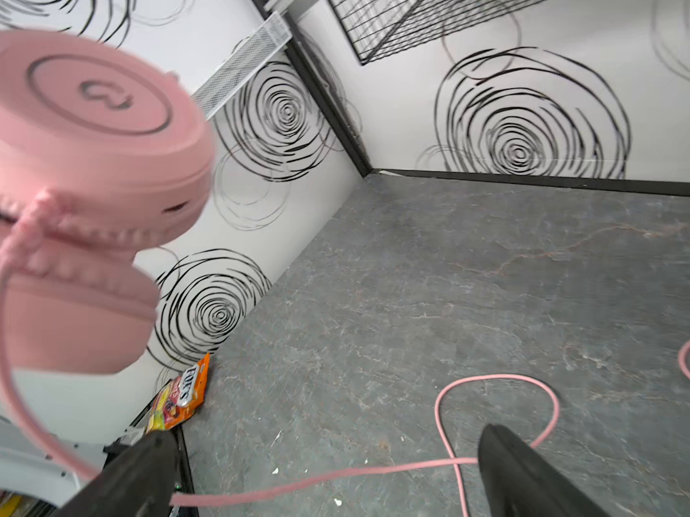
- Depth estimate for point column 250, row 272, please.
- I'd estimate 834 millimetres.
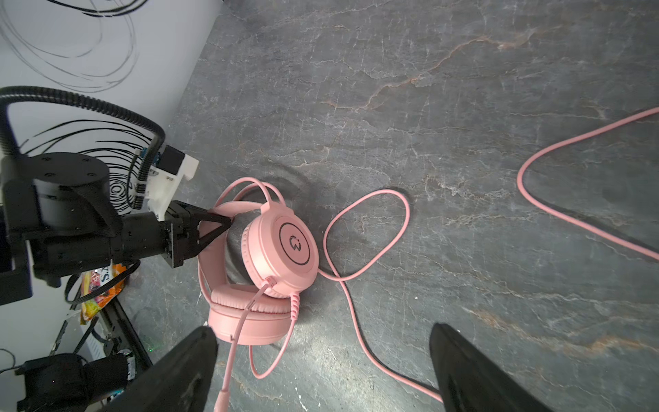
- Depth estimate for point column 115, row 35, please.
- I'd estimate 480 millimetres.
